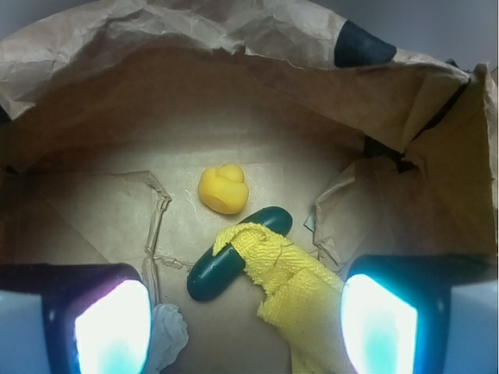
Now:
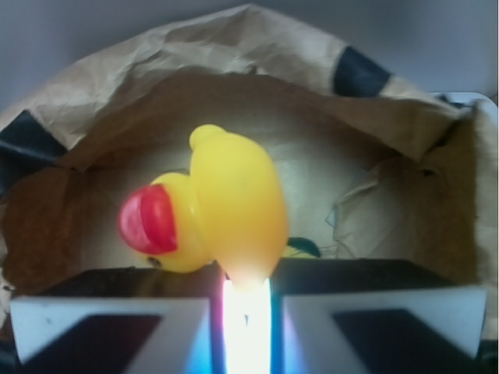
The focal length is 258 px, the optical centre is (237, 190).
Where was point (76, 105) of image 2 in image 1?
[31, 62]
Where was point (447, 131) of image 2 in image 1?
[448, 102]
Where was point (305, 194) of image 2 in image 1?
[282, 198]
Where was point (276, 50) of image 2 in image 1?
[270, 24]
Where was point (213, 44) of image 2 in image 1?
[199, 17]
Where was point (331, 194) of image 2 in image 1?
[308, 197]
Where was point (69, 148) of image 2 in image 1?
[13, 117]
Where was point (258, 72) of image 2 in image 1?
[247, 52]
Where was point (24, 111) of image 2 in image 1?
out of view
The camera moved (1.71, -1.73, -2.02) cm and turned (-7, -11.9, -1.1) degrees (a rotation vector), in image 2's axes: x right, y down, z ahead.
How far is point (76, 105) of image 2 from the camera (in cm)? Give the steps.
In image 1: (31, 62)
Lens distortion: too large to triangulate
Depth ≈ 10.4 cm
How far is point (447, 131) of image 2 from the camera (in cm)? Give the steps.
In image 1: (448, 102)
Lens distortion: too large to triangulate
Depth ≈ 8.0 cm
